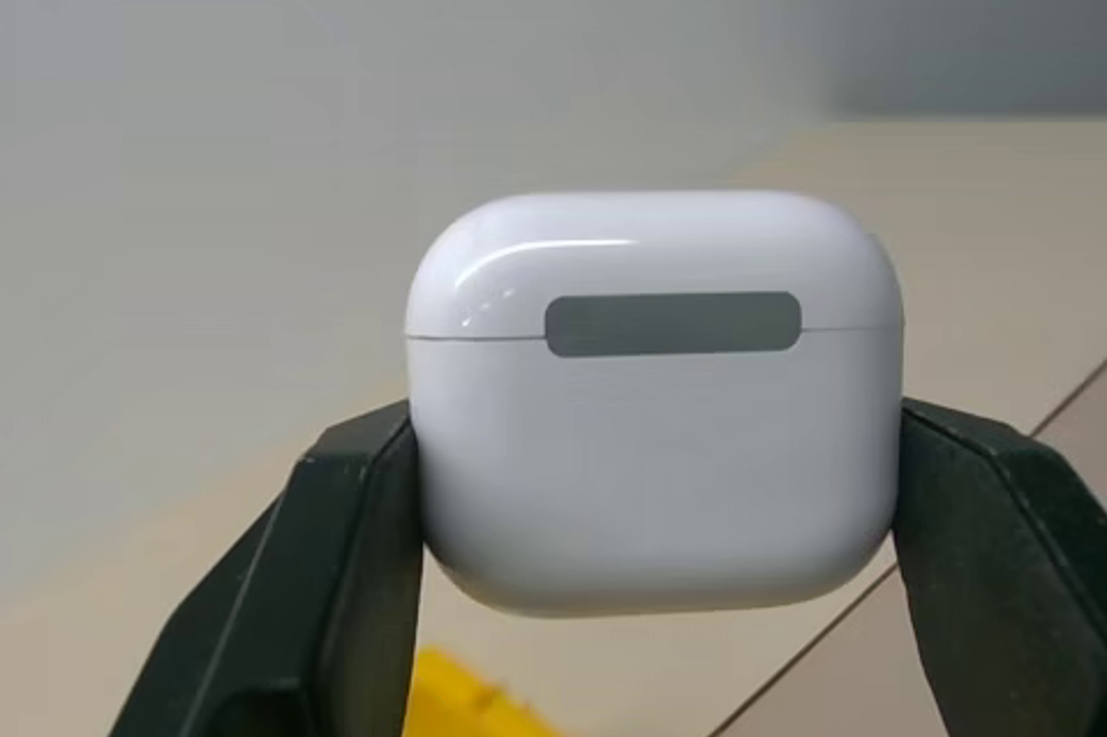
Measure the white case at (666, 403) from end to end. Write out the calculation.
Physical size ≈ 4.8 cm
Edge pixels: (412, 403), (897, 403)
Size in the image = 897 - 412 = 485 px
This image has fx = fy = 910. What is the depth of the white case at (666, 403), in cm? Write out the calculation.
Distance = focal length · physical size / size in the image = 910 · 4.8 / 485 = 9.0 cm
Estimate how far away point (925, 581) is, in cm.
8.8
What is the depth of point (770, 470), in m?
0.089
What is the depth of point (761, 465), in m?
0.089
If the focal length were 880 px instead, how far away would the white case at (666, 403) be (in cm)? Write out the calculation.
Distance = focal length · physical size / size in the image = 880 · 4.8 / 485 = 8.7 cm
